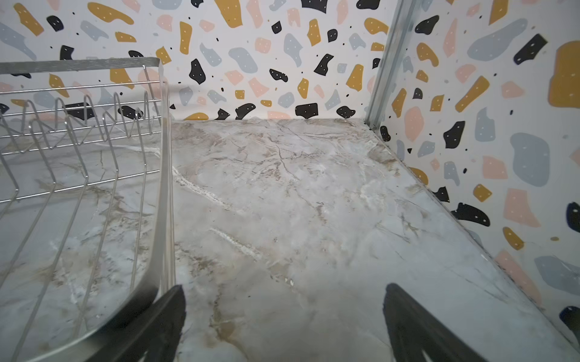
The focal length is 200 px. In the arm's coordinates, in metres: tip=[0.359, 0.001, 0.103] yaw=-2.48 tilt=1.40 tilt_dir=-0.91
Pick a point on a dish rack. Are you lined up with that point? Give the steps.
Dish rack: pixel (87, 259)
Spot straight below the gripper: (278, 357)
Offset right in the image: about -0.185 m
Offset up in the image: about 0.069 m
Image right, in the arm's axes = (cos(yaw), sin(yaw)) = (cos(-2.48), sin(-2.48)) = (-0.789, -0.614)
Image up, in the arm's axes = (-sin(yaw), cos(yaw)) = (0.614, -0.789)
Move = offset right * image right + offset up * image up = -0.185 * (-0.789, -0.614) + 0.069 * (0.614, -0.789) = (0.188, 0.059) m
Target = tip + move = (0.359, 0.001) + (0.188, 0.059) = (0.547, 0.060) m
Length of the move = sqrt(0.188^2 + 0.059^2) = 0.197 m
Lined up (within 0.02 m)? 0.197 >= 0.02, so no
